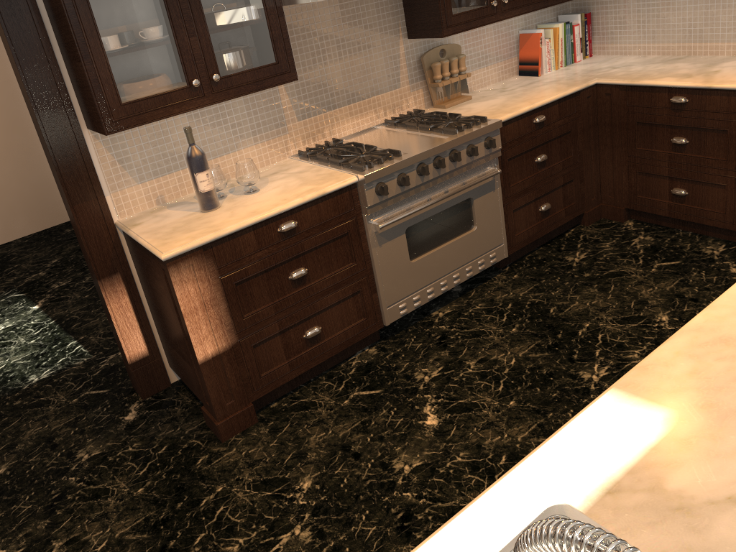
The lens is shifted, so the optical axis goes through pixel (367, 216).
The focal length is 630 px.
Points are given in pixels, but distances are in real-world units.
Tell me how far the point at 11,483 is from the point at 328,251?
5.53ft

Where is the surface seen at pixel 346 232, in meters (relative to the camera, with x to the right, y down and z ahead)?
(-0.10, 0.08, 2.93)

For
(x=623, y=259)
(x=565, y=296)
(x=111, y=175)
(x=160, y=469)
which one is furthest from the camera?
(x=623, y=259)

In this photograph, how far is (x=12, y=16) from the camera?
2.49 meters

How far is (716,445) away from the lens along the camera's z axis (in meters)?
1.11

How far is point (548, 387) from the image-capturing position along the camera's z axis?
2.70 metres

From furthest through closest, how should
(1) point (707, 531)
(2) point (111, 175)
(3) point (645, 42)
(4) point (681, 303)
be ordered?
(3) point (645, 42), (4) point (681, 303), (2) point (111, 175), (1) point (707, 531)

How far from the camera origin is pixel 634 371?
52.4 inches

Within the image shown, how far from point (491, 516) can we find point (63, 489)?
2.25 m

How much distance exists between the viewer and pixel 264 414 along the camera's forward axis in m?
2.87

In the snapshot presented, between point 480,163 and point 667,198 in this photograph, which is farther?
point 667,198

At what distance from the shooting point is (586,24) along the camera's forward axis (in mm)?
4325

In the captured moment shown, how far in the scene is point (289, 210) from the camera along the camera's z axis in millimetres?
2725

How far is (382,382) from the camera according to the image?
115 inches

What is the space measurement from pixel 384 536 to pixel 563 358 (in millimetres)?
1180

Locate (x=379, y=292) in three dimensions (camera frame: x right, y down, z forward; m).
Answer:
(0.06, 0.38, 3.11)

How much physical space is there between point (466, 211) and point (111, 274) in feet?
5.88

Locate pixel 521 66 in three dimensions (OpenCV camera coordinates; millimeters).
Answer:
(1020, -994, 4219)

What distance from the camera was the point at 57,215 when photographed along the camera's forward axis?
6044 mm

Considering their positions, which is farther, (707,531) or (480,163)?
(480,163)

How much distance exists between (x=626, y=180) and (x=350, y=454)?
245 cm

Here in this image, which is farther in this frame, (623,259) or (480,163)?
(623,259)

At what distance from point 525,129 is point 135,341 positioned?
2326mm
